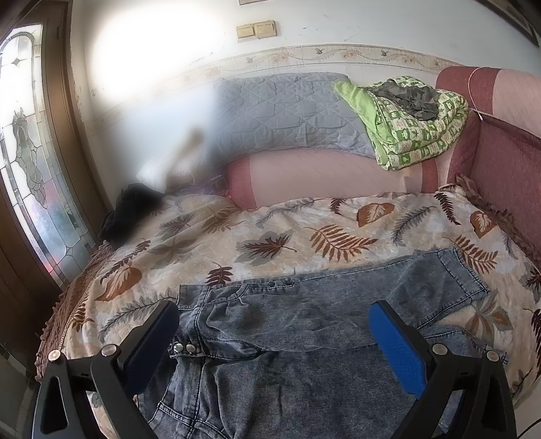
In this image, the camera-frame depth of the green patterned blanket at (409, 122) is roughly 54.1 cm.
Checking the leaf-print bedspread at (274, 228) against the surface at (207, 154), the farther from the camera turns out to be the surface at (207, 154).
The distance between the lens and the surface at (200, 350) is 28.9 cm.
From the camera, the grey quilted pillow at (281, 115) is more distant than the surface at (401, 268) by 27.9 cm.
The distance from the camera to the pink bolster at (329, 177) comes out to 72.3 cm.
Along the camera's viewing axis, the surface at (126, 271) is 48.6 cm out.
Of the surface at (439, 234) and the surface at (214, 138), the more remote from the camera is the surface at (214, 138).
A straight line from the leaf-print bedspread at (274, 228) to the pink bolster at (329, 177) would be 26.8 cm long.
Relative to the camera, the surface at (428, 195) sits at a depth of 66.2 cm.
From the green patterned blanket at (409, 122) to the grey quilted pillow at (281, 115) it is 41.0 cm.
